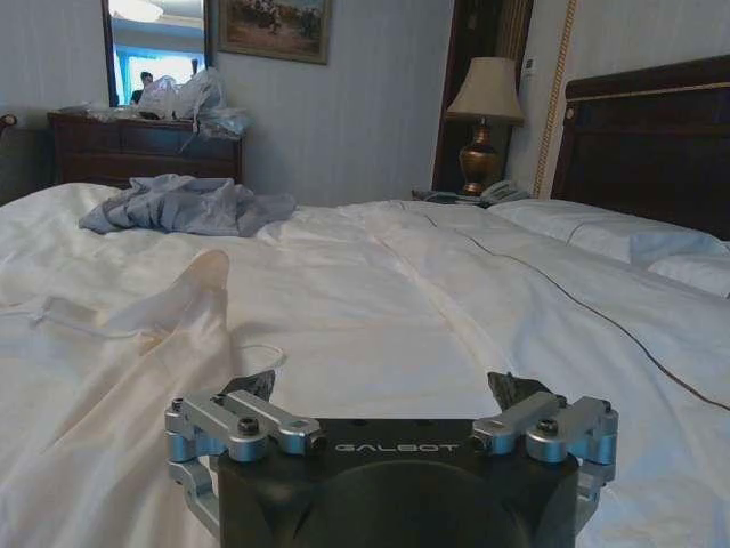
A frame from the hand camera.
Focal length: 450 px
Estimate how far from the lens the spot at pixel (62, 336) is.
508 millimetres
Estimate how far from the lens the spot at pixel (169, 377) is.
445 millimetres
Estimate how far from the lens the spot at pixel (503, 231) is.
1173 millimetres
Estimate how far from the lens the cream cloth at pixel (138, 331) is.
549 millimetres
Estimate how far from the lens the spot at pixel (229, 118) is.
2962 millimetres
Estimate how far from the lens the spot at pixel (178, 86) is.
3006 millimetres
